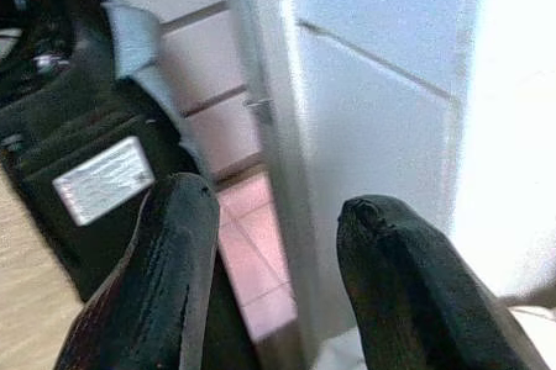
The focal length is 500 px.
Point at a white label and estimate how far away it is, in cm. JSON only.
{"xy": [96, 186], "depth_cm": 35.2}
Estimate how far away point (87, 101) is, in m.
0.330
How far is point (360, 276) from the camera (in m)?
0.088
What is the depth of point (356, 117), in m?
0.271
